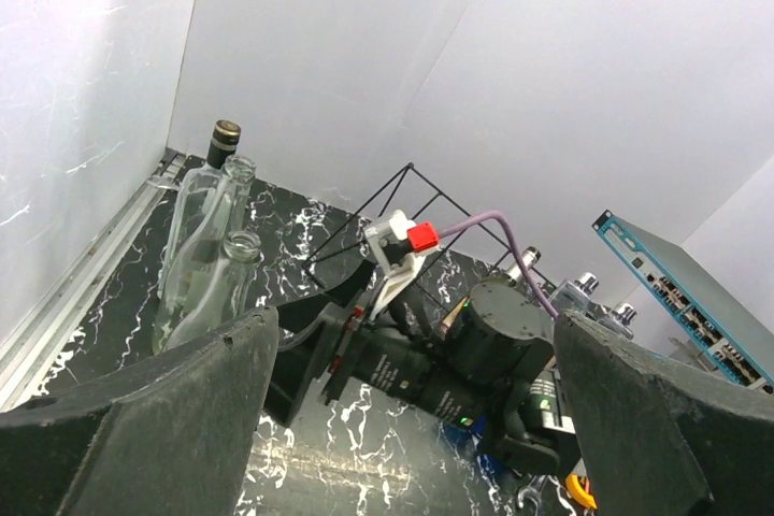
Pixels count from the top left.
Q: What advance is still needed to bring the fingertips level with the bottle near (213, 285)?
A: 5.9 in
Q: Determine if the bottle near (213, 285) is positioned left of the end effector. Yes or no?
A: yes
